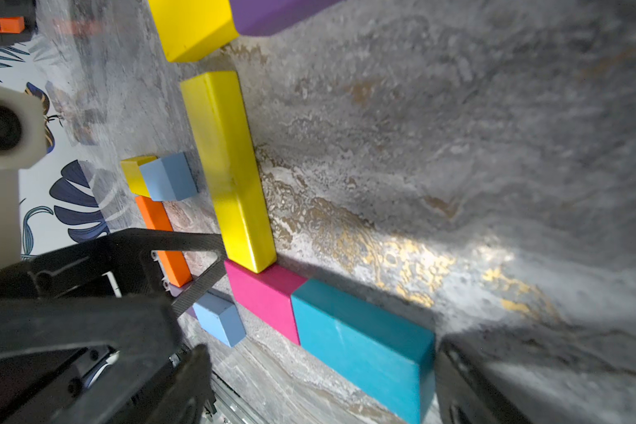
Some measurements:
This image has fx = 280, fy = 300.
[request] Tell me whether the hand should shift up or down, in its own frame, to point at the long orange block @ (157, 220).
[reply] For pointing at the long orange block @ (157, 220), the required vertical shift in the end effector's frame is down.
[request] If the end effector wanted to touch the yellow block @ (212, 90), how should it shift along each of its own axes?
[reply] You'd move 0.048 metres to the left, 0.075 metres up and 0.061 metres forward.
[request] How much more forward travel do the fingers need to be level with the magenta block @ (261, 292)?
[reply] Around 0.046 metres forward.
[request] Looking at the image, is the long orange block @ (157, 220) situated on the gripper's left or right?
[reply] I'd say left.
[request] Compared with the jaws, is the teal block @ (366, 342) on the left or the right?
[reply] Going by the photo, right.
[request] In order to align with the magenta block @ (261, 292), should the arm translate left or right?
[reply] Going by the photo, left.
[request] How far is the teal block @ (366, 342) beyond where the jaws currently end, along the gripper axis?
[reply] Still 0.006 metres.
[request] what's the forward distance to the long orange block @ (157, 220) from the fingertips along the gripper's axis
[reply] Around 0.162 metres forward.
